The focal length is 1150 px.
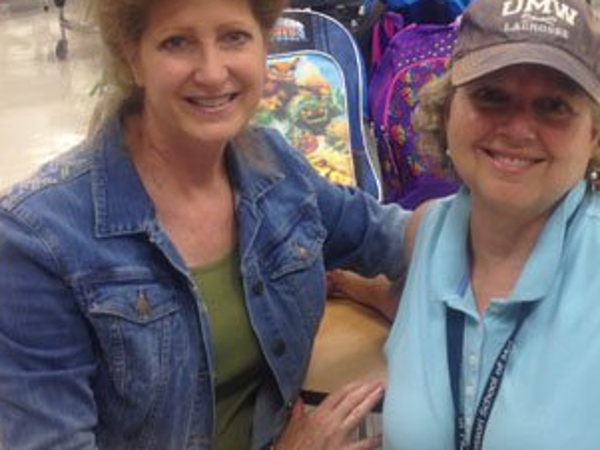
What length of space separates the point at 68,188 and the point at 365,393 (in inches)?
18.8

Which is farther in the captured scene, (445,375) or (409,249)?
(409,249)

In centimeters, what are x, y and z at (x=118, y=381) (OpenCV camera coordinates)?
(-22, 19, 143)

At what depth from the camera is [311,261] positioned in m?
1.57

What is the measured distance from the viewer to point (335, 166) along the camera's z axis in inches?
82.3

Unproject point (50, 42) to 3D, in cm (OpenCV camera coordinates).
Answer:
(-172, -127, 821)

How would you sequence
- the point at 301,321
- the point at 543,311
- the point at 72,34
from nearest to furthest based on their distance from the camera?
the point at 543,311 < the point at 301,321 < the point at 72,34

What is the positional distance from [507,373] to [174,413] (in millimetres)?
430

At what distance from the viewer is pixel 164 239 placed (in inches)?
56.2

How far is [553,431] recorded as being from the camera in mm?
1248

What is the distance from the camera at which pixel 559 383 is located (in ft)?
4.13

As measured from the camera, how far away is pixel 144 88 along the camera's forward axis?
4.90ft

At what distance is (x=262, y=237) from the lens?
1.53m

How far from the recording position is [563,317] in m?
1.29

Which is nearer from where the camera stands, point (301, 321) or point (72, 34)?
point (301, 321)

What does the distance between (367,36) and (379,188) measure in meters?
0.63

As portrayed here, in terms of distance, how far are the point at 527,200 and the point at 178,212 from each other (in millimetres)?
454

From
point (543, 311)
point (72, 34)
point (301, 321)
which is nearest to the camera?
point (543, 311)

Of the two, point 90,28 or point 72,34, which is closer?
point 90,28

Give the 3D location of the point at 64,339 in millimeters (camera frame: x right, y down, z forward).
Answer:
(-271, 133, 1374)

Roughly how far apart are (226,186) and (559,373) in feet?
1.77

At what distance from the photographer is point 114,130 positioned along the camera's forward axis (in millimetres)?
1503

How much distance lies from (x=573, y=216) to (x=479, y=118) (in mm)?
163
